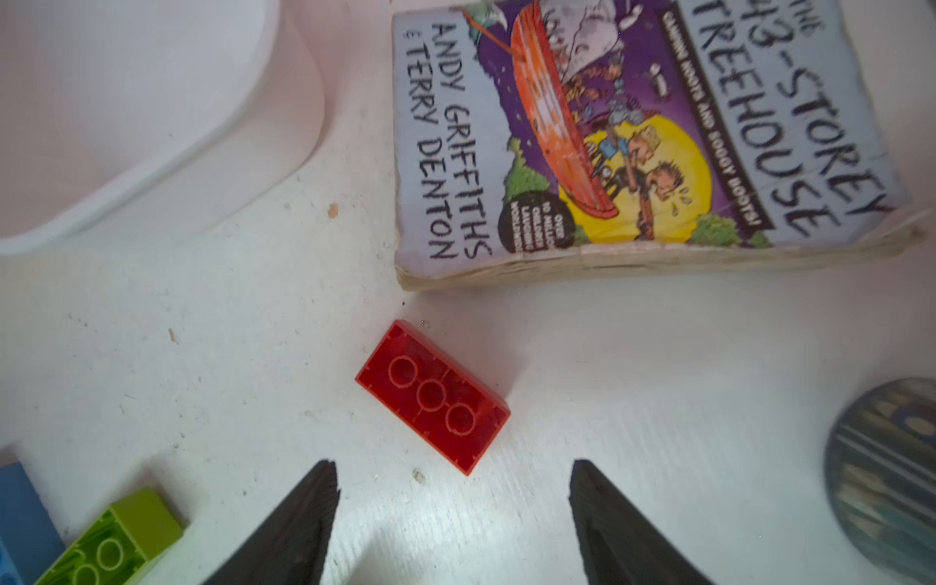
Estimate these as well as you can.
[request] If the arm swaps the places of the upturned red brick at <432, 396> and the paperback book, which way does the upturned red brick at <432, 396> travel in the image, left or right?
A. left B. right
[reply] B.
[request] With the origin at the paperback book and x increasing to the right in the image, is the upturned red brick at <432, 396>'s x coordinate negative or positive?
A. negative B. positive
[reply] A.
